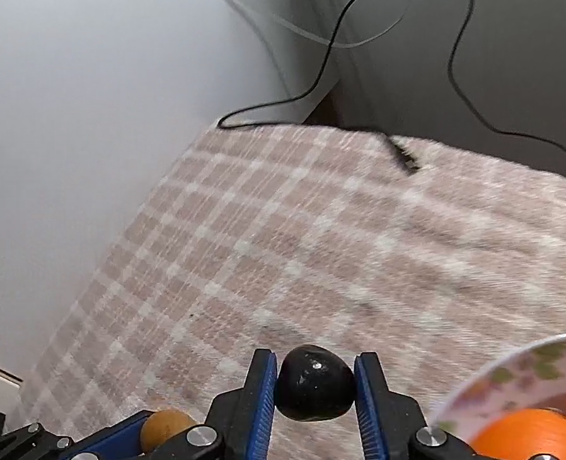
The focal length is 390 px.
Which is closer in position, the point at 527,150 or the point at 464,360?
the point at 464,360

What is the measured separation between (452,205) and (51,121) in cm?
34.0

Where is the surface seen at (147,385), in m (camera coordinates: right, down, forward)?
(-0.095, 0.105, 0.241)

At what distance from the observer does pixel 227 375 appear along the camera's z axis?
0.743 ft

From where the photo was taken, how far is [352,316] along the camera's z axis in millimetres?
218

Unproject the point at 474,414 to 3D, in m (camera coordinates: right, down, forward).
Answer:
(0.080, 0.077, 0.136)

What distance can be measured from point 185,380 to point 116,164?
23.6 cm

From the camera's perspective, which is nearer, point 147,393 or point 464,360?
point 464,360

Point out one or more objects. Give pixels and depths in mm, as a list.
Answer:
- dark fruit (312,392): 106 mm

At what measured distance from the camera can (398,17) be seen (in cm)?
44.1

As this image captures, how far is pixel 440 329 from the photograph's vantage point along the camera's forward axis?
0.628 ft

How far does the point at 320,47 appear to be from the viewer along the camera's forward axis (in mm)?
555

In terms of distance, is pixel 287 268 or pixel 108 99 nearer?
pixel 287 268

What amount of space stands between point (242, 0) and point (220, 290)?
0.366 metres

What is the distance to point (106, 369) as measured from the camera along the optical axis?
265mm

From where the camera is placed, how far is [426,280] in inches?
8.35

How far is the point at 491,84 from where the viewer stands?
0.436 m

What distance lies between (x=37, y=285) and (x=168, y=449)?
0.333 meters
